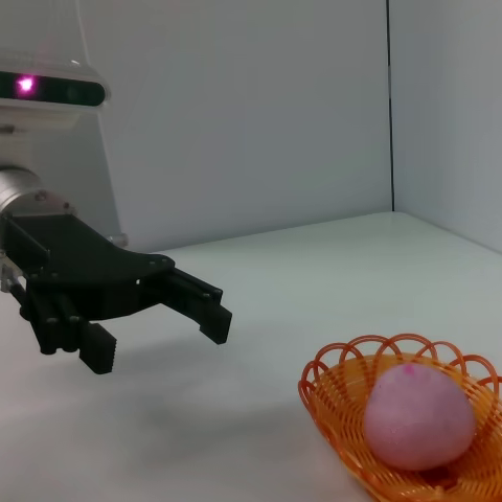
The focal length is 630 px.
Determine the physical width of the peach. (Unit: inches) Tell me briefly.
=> About 2.6 inches across.
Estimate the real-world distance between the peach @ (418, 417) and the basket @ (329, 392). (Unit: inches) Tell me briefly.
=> Around 3.4 inches.
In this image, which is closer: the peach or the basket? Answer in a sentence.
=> The nearer one is the peach.
